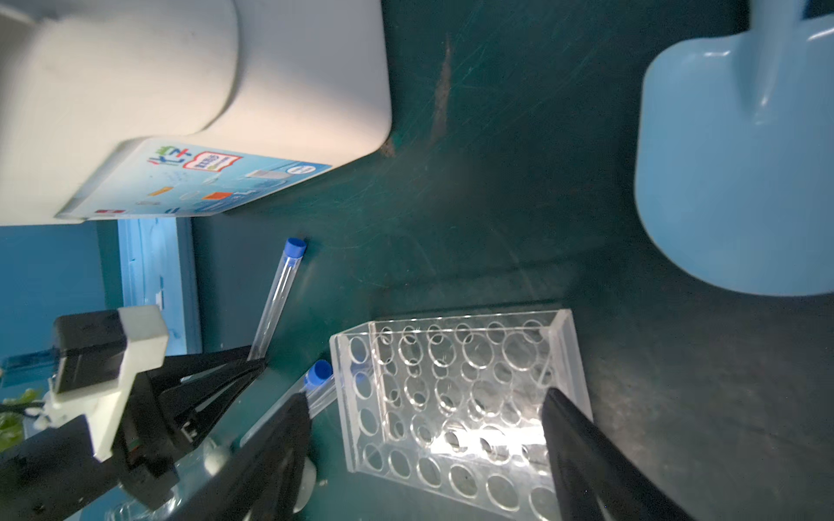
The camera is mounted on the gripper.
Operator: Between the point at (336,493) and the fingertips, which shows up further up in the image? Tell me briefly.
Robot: In the image, the fingertips appear further up.
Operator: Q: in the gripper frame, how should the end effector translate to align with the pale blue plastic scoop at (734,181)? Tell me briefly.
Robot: 11.6 cm to the right and 5.7 cm up, roughly.
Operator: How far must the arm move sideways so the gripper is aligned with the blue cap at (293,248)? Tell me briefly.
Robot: Close to 10.5 cm to the left.
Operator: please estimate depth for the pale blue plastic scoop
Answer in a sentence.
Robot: The depth is 10.6 cm.
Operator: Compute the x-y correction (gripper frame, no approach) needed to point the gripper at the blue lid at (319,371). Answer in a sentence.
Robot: In the end effector's frame, pointing the fingers straight at the blue lid at (319,371) calls for a shift of 7.6 cm to the left and 10.3 cm down.
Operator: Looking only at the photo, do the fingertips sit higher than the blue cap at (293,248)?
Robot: No.
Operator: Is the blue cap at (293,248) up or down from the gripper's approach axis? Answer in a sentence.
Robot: In the tool frame, pointing straight at the blue cap at (293,248) requires the gripper to move down.
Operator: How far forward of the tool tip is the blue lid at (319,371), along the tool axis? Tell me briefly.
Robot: Roughly 9.9 cm.
